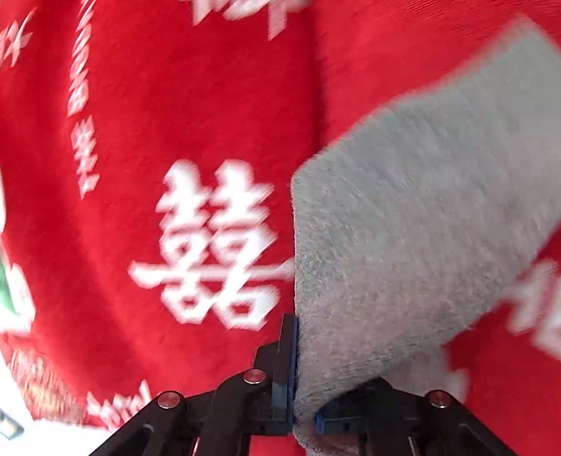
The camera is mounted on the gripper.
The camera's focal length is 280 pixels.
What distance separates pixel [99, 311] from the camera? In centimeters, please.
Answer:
37.3
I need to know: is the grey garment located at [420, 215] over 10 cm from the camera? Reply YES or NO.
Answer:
YES
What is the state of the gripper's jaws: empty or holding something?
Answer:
Holding something
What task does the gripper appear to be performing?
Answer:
Handling a piece of fabric
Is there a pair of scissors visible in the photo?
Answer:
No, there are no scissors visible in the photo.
